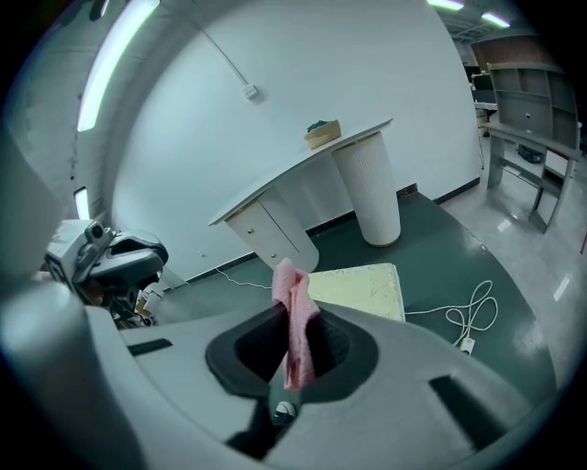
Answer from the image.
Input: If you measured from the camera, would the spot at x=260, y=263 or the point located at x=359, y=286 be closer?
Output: The point located at x=359, y=286, I think.
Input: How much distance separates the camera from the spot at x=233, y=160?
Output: 41.0 in or so.
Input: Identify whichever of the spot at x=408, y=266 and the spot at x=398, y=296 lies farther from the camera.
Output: The spot at x=408, y=266, it's more distant.
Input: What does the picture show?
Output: A wide-angle view from a gripper holding a pink cloth, with a white table, a green floor and other equipment in a large room.
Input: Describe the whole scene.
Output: A gripper holds a pink cloth in the foreground of a fisheye view of a large room with white walls and bright strip lights. Beyond it, a white table with a small tan container on top stands on a dark green floor, near a pale yellow flat object and a white cable. Robotic-looking equipment is at the left, and a grey desk with shelves is at the right.
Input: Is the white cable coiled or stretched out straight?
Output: Part of the white cable is loosely coiled on the floor.
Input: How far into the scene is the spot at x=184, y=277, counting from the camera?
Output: 90.4 in, roughly.
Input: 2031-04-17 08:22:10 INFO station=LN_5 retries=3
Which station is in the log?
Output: The station in the log is LN_5.
